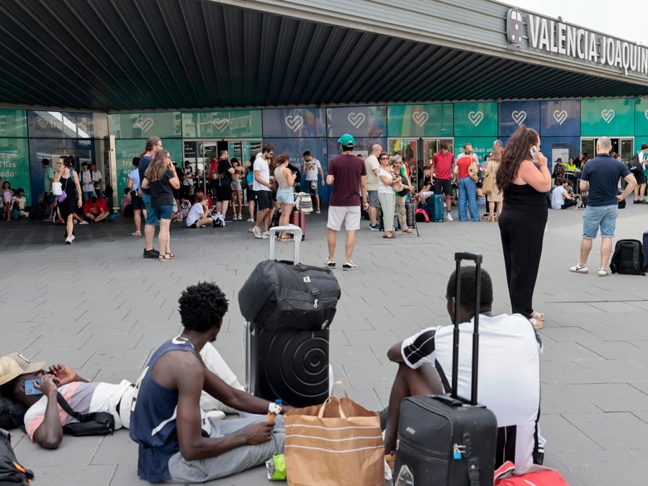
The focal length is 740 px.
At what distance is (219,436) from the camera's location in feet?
12.0

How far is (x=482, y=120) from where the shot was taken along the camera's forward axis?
82.5 feet

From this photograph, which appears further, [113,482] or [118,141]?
[118,141]

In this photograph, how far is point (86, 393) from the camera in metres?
4.20

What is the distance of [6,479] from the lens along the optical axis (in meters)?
3.05

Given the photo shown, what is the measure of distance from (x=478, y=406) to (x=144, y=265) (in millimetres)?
8480

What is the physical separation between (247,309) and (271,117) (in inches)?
824

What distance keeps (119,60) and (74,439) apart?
12948mm

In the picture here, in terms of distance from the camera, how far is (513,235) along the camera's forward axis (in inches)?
238

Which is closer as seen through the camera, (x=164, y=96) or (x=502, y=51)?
(x=502, y=51)

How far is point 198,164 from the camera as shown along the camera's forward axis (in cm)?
2427

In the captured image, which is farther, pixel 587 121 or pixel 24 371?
pixel 587 121

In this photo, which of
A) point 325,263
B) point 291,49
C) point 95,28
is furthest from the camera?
point 291,49

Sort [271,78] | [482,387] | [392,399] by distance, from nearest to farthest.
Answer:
[482,387] < [392,399] < [271,78]

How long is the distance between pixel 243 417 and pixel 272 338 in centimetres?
46

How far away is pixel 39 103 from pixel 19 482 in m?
20.9

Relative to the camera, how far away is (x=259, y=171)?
13720 mm

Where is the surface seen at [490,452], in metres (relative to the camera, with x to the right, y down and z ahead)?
(0.60, 0.75, 2.64)

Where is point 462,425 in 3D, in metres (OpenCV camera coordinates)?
(0.49, 0.64, 2.58)

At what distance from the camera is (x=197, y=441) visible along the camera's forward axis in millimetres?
3362

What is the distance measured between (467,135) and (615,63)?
6008mm

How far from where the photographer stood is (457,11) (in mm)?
14669

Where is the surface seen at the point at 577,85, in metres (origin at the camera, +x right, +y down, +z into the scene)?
(7.71, -4.79, 22.34)
